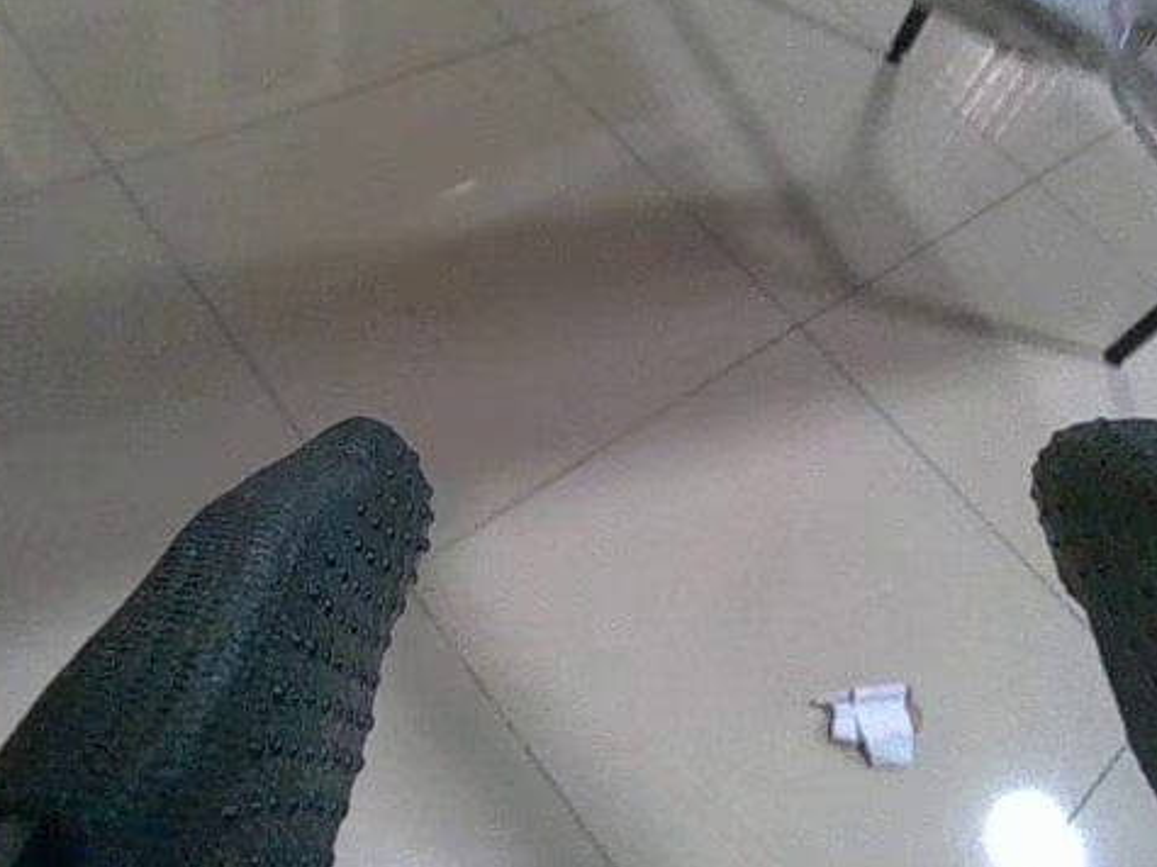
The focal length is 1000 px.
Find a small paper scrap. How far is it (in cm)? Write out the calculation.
Pixel: (870, 714)
Endpoints: (861, 687), (874, 766)
Apparent size = sqrt((874 - 861)^2 + (766 - 687)^2) = 80 px
True size ≈ 6.3 cm
Distance from the camera = focal length * true size / apparent size = 1000 * 6.3 / 80 = 78.8 cm
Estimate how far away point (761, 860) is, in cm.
76.1
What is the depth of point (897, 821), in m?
0.797
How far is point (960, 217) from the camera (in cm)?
118.2
